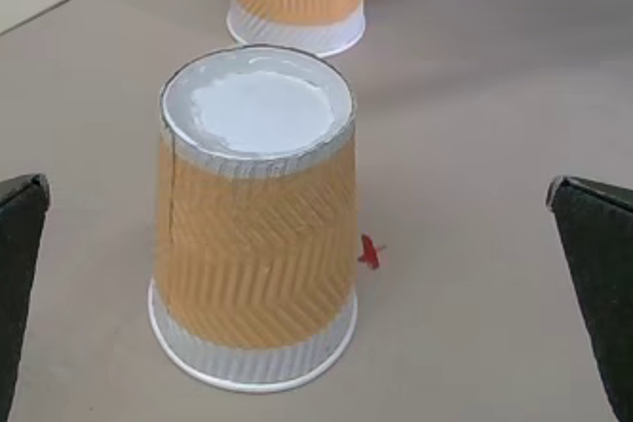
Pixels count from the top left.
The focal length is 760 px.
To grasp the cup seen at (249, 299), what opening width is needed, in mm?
56 millimeters
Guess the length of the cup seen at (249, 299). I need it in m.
0.10 meters
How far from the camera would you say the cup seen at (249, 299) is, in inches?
8 inches
